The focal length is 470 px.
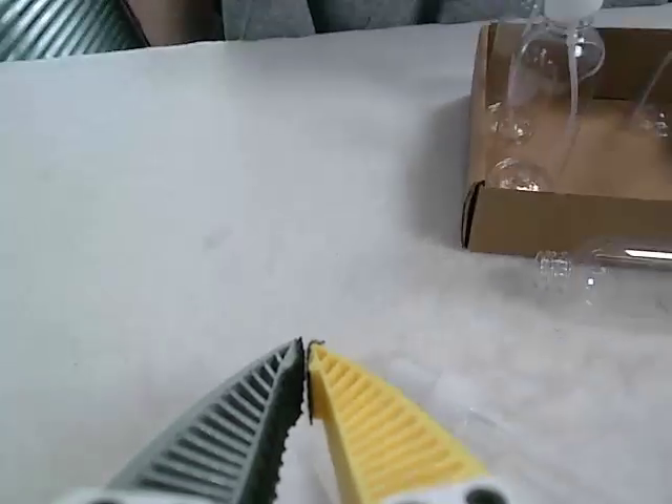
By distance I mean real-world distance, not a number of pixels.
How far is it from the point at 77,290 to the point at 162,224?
0.059 m

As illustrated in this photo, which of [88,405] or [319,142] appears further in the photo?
[319,142]

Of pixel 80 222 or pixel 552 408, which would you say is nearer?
pixel 552 408

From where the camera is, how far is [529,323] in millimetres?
226

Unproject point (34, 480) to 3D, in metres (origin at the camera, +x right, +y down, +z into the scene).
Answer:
(-0.134, 0.100, 0.208)

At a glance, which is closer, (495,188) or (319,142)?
(495,188)

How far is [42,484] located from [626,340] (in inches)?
10.56

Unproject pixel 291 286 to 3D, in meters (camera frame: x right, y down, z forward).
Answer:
(-0.024, 0.017, 0.251)

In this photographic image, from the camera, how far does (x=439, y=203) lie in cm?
27.4

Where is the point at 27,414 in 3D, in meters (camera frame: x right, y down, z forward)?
(-0.147, 0.076, 0.225)

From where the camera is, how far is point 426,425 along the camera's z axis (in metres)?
0.097

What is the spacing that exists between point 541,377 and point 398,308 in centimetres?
7.1

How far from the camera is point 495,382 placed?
212 millimetres

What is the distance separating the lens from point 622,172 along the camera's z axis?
0.910 ft

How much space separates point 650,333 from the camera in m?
0.218

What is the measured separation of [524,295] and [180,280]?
18.1 centimetres

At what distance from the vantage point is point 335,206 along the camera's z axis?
0.281m

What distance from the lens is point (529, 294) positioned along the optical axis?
0.236 meters

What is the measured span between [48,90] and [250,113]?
0.180 metres

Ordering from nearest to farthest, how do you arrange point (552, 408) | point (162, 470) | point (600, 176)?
point (162, 470) → point (552, 408) → point (600, 176)

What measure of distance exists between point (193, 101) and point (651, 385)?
333 millimetres

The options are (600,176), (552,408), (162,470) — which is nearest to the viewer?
(162,470)

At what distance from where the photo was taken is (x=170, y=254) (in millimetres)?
272
